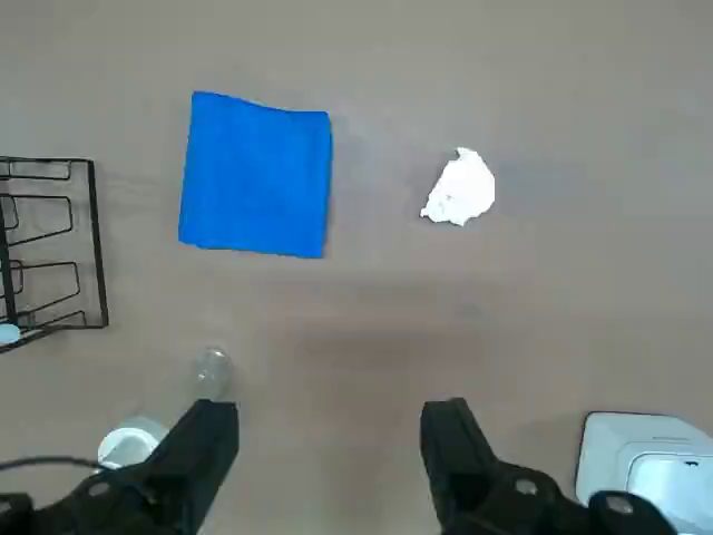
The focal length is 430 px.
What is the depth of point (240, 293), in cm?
59.5
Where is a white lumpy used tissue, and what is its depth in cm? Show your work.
Pixel: (461, 195)
Edges: (448, 221), (483, 160)
Size in the image = sqrt((483 - 448)**2 + (221 - 160)**2) = 70 px
Real size ~ 8.7 cm
Depth = focal length * real size / size in the image = 430 * 8.7 / 70 = 53.4 cm
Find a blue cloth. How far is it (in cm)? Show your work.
Pixel: (259, 161)
Edges: (185, 168), (328, 183)
Size in the image = sqrt((328 - 185)**2 + (183 - 168)**2) = 144 px
Real size ~ 18.0 cm
Depth = focal length * real size / size in the image = 430 * 18.0 / 144 = 53.8 cm
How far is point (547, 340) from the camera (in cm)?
60.3
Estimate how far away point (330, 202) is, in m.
0.575
